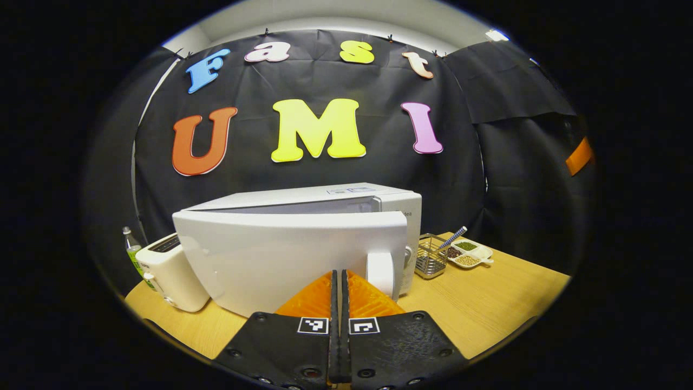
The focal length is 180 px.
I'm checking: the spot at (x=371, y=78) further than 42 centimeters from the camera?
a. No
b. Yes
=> b
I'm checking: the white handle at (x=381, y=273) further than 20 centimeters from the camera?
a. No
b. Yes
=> a
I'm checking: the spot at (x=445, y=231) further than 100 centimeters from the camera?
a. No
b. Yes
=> a
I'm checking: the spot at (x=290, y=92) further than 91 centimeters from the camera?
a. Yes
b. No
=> b
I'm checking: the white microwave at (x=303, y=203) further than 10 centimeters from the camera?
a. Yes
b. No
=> a
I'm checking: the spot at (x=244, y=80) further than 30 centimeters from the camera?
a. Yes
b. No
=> a
